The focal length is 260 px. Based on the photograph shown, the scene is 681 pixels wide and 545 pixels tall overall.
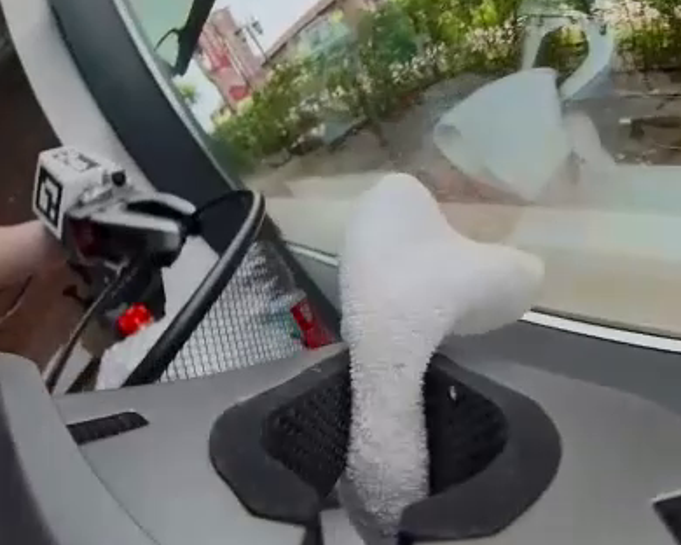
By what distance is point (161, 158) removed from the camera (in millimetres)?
414

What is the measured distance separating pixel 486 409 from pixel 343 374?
0.05 m

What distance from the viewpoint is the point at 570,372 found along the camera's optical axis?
159 millimetres

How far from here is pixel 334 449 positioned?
9.0 centimetres

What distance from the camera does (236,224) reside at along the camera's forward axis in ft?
1.89

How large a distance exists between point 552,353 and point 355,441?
0.18 metres

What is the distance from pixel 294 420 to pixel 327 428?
1.9 centimetres

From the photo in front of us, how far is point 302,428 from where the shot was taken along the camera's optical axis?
77 millimetres

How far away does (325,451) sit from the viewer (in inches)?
3.38

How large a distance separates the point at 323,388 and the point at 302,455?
0.071 ft

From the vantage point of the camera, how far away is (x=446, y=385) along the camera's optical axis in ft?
0.26

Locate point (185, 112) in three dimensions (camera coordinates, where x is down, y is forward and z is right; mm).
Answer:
(-279, 407, -301)

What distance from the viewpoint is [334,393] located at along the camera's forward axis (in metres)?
0.09

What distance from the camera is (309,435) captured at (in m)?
0.08

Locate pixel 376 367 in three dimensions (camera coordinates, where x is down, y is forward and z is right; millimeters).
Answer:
(33, 91, 12)

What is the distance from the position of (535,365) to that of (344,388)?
0.590ft

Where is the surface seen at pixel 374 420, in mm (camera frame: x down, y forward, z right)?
(52, 89, 10)
